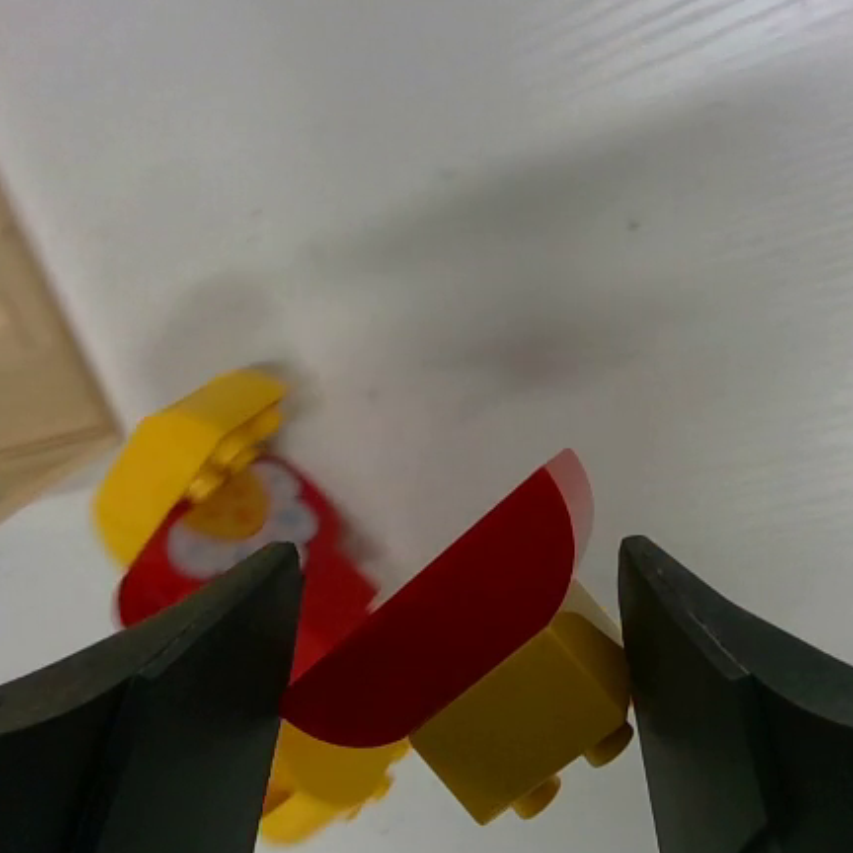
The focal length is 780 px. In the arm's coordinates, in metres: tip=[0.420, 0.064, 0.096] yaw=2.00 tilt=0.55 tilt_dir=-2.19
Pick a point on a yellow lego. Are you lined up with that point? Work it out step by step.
Yellow lego: at (547, 709)
Spot straight below the gripper: (460, 554)
Error right in the picture: about 0.024 m
Error up in the picture: about -0.011 m
Picture right, in the arm's axes = (cos(yaw), sin(yaw)) = (cos(2.00), sin(2.00)) = (-0.416, 0.909)
Picture up, in the arm's axes = (-sin(yaw), cos(yaw)) = (-0.909, -0.416)
Move = error right * picture right + error up * picture up = 0.024 * (-0.416, 0.909) + (-0.011) * (-0.909, -0.416) = (0.000, 0.026) m
Target = tip + move = (0.420, 0.064) + (0.000, 0.026) = (0.420, 0.090) m
Distance to move = sqrt(0.000^2 + 0.026^2) = 0.026 m
Lined up (within 0.02 m)? 0.026 >= 0.02, so no
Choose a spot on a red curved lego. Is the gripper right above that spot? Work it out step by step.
Red curved lego: at (494, 587)
Spot straight below the gripper: (460, 554)
Error right in the picture: about 0.014 m
Error up in the picture: about 0.008 m (measured in the arm's xy plane; from this camera angle, the point appears below the landing spot)
Picture right, in the arm's axes = (cos(yaw), sin(yaw)) = (cos(2.00), sin(2.00)) = (-0.416, 0.909)
Picture up, in the arm's axes = (-sin(yaw), cos(yaw)) = (-0.909, -0.416)
Move = error right * picture right + error up * picture up = 0.014 * (-0.416, 0.909) + 0.008 * (-0.909, -0.416) = (-0.013, 0.009) m
Target = tip + move = (0.420, 0.064) + (-0.013, 0.009) = (0.407, 0.073) m
Distance to move = sqrt((-0.013)^2 + 0.009^2) = 0.016 m
Lined up (within 0.02 m)? 0.016 < 0.02, so yes
